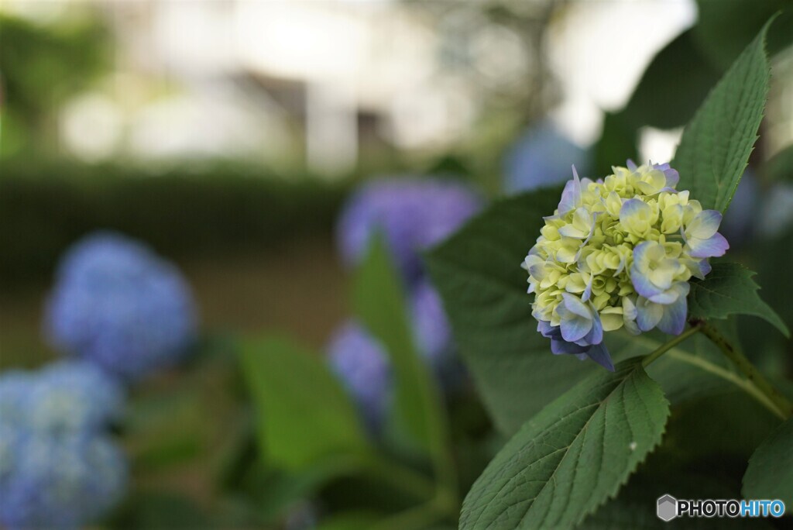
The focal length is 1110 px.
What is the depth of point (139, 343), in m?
1.024
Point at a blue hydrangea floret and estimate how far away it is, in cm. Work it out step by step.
Location: (120, 306)
Edges: (58, 270), (188, 345)
Size in the image = sqrt((188 - 58)^2 + (345 - 270)^2) = 150 px
Actual size ≈ 14.5 cm
Depth = focal length * actual size / size in the image = 1110 * 14.5 / 150 = 107.3 cm
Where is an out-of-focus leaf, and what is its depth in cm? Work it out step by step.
Location: (400, 352)
Edges: (372, 244), (438, 462)
Size in the image = sqrt((438 - 372)^2 + (462 - 244)^2) = 228 px
Actual size ≈ 15.9 cm
Depth = focal length * actual size / size in the image = 1110 * 15.9 / 228 = 77.4 cm
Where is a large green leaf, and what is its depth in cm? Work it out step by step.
Location: (513, 327)
Edges: (430, 256), (689, 398)
Size in the image = sqrt((689 - 430)^2 + (398 - 256)^2) = 295 px
Actual size ≈ 14.8 cm
Depth = focal length * actual size / size in the image = 1110 * 14.8 / 295 = 55.7 cm
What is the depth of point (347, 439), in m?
0.816
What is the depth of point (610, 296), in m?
0.433
